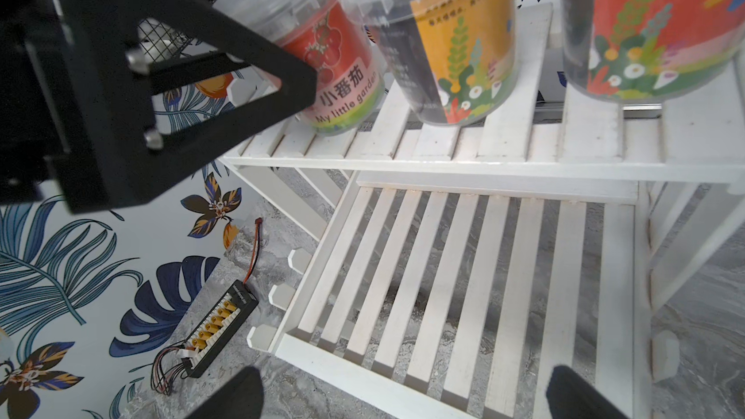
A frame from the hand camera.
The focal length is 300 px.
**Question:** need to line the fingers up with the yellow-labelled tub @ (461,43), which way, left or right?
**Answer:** right

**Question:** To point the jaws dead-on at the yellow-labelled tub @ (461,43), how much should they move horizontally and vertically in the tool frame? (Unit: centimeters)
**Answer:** 1.8 cm right, 9.2 cm up

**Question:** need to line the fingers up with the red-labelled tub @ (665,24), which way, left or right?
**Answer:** right

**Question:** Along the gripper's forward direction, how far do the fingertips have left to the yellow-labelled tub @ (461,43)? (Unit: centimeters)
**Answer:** 5.8 cm

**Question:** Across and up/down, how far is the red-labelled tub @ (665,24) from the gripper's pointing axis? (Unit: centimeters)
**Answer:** 7.1 cm right, 9.5 cm up

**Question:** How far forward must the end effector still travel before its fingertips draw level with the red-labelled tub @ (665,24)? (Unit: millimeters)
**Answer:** 35 mm

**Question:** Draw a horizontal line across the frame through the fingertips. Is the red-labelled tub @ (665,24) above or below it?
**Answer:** above

